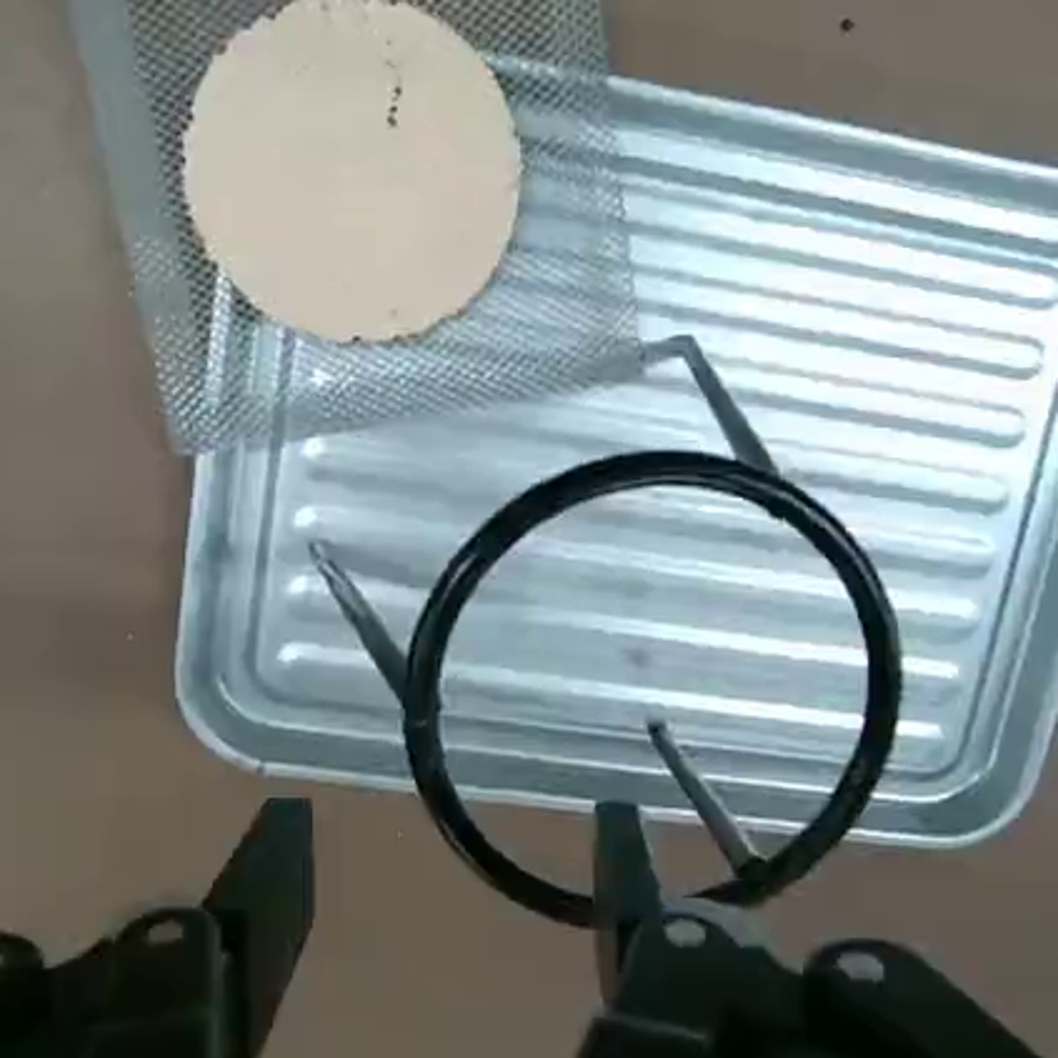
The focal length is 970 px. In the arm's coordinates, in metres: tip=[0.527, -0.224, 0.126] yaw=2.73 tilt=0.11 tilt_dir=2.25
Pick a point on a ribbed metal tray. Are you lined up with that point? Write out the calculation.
Ribbed metal tray: pixel (1004, 418)
Going straight down, the gripper lands at: (455, 844)
Offset right in the picture ≈ 0.166 m
Offset up in the picture ≈ 0.058 m
Picture right, in the arm's axes = (cos(yaw), sin(yaw)) = (cos(2.73), sin(2.73)) = (-0.916, 0.400)
Picture up, in the arm's axes = (-sin(yaw), cos(yaw)) = (-0.400, -0.916)
Move = offset right × picture right + offset up × picture up = 0.166 × (-0.916, 0.400) + 0.058 × (-0.400, -0.916) = (-0.175, 0.013) m
New position = tip + move = (0.527, -0.224) + (-0.175, 0.013) = (0.352, -0.211) m
Distance to move = √((-0.175)² + 0.013²) = 0.175 m
Lined up (within 0.02 m)? 0.175 ≥ 0.02, so no
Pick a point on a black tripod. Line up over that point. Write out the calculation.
Black tripod: pixel (654, 466)
Going straight down, the gripper lands at: (455, 844)
Offset right in the picture ≈ 0.031 m
Offset up in the picture ≈ 0.061 m
Picture right, in the arm's axes = (cos(yaw), sin(yaw)) = (cos(2.73), sin(2.73)) = (-0.916, 0.400)
Picture up, in the arm's axes = (-sin(yaw), cos(yaw)) = (-0.400, -0.916)
Move = offset right × picture right + offset up × picture up = 0.031 × (-0.916, 0.400) + 0.061 × (-0.400, -0.916) = (-0.053, -0.043) m
New position = tip + move = (0.527, -0.224) + (-0.053, -0.043) = (0.474, -0.267) m
Distance to move = √((-0.053)² + (-0.043)²) = 0.068 m
Already lined up (within 0.02 m)? 0.068 ≥ 0.02, so no
